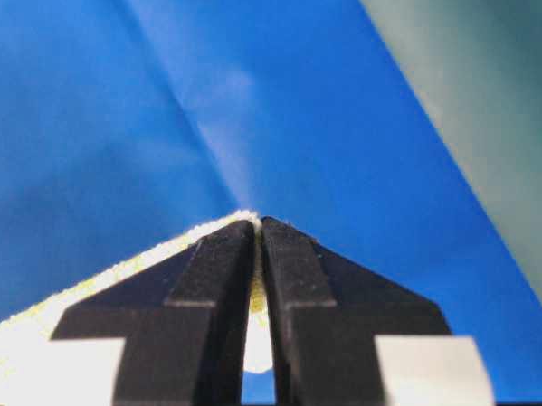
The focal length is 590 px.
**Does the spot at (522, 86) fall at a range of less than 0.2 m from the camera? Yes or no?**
No

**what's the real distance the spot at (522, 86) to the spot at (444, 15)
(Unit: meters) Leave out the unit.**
0.057

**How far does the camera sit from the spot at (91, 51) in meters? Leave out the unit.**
0.333

